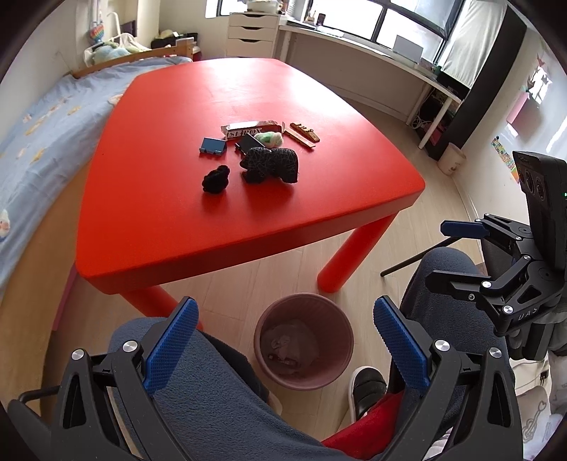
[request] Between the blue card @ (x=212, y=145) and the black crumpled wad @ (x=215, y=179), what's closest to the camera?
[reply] The black crumpled wad
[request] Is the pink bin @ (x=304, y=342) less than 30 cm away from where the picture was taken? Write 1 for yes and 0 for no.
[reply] 0
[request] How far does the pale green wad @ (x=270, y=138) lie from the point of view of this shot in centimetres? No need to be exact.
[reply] 26 cm
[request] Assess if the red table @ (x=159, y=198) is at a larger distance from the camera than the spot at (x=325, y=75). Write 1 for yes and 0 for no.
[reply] 0
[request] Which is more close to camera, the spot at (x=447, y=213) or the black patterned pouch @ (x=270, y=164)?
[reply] The black patterned pouch @ (x=270, y=164)
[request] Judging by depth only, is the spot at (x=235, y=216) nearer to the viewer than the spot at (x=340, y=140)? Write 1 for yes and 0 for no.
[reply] 1
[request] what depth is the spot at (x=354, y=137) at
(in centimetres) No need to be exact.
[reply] 34 cm
